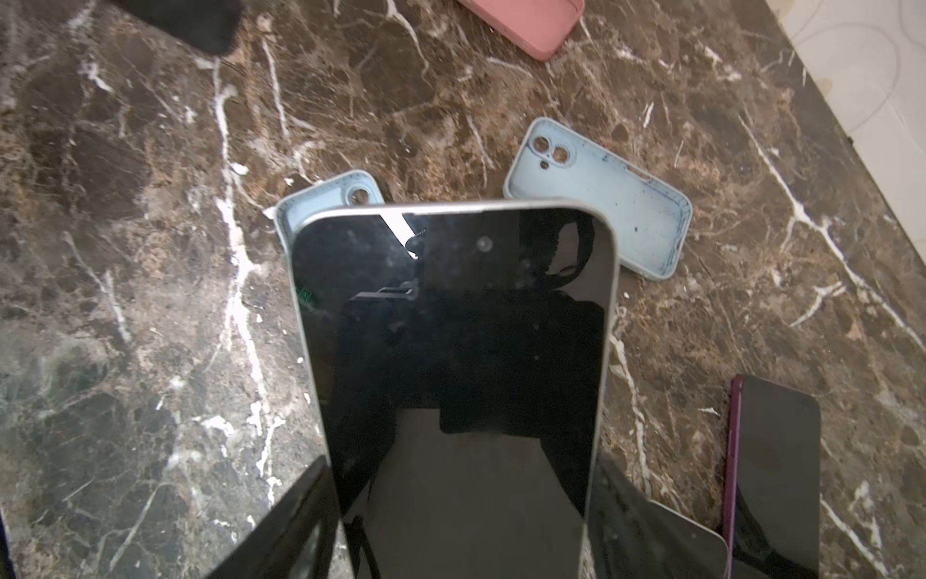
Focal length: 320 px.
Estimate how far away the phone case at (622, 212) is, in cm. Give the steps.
Physical span ≈ 15.3 cm
Endpoints: (517, 152), (682, 246)
Span in pixels = sqrt((682 - 517)^2 + (246 - 152)^2) = 190 px
Distance = focal length * physical span / span in pixels = 320 * 15.3 / 190 = 25.8 cm
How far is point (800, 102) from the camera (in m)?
0.312
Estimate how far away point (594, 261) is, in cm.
6.8
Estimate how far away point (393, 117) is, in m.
0.257
